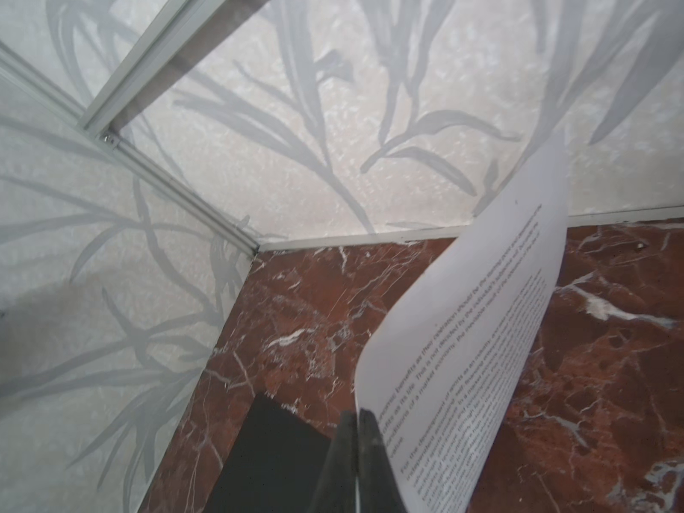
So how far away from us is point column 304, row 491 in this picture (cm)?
37.7
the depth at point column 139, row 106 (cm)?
49.2
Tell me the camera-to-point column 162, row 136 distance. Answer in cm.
54.1
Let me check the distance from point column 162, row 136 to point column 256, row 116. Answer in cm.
23.1
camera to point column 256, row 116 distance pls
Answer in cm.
42.9
